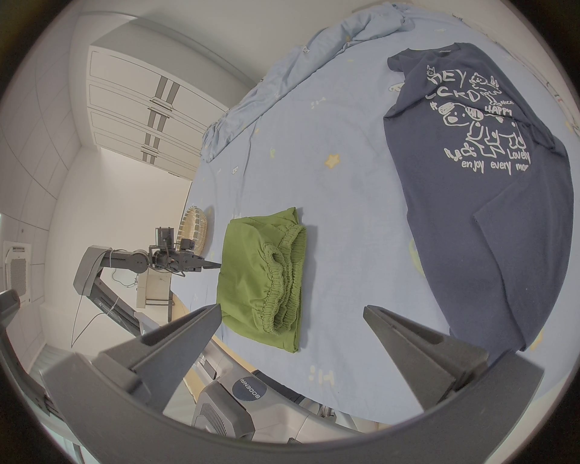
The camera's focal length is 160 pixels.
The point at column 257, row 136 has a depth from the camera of 55.7 cm.
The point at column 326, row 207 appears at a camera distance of 27.5 cm.
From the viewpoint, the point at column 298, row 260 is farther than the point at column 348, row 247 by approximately 3.7 cm.
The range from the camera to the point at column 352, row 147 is 26.4 cm.
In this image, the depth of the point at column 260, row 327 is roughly 24.4 cm.
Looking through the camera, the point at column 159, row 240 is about 33.6 cm away.
